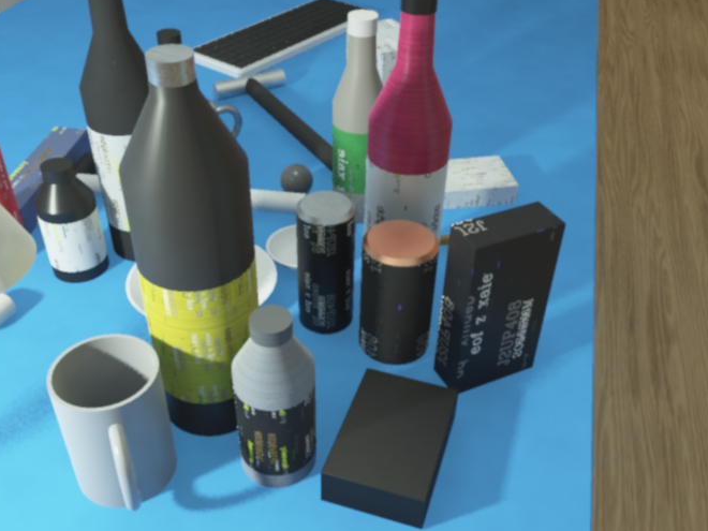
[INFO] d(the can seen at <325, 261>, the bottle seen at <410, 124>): 139 millimetres
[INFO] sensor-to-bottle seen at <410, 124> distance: 657 millimetres
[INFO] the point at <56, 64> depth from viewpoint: 1227 millimetres
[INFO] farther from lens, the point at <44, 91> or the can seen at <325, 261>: the point at <44, 91>
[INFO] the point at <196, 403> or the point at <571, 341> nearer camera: the point at <196, 403>
